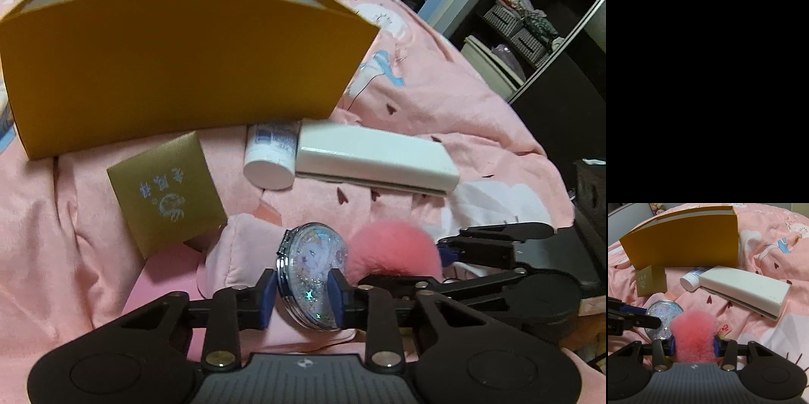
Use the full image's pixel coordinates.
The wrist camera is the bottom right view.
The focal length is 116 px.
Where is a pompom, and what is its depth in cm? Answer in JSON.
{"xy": [694, 336], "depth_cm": 11.0}
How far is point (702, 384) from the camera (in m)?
0.043
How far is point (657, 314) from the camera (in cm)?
17.3
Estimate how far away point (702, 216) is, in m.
0.158
